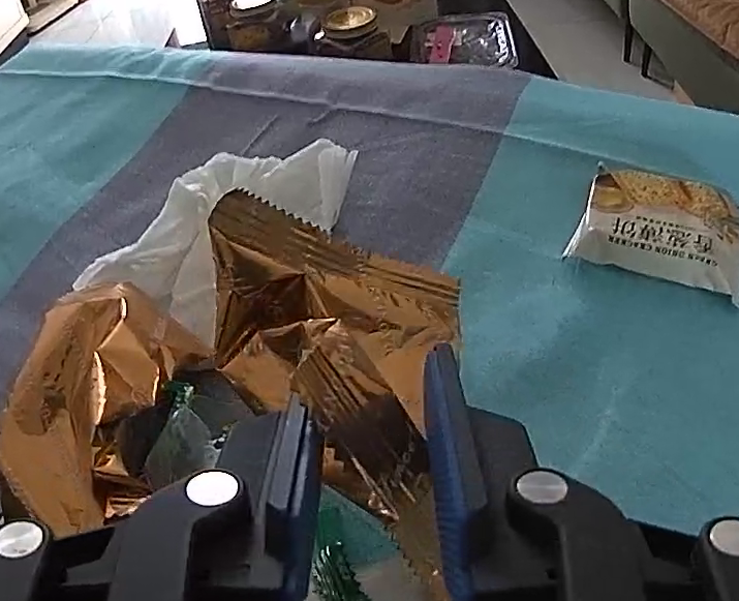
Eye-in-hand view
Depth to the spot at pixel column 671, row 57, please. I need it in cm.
115.8 centimetres
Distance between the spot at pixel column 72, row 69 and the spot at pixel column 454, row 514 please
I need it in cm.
36.7 centimetres
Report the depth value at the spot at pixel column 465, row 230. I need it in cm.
21.9 centimetres
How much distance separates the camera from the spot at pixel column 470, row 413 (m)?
0.101 metres
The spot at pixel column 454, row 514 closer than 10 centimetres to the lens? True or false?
true
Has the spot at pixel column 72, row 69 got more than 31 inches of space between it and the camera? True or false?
false
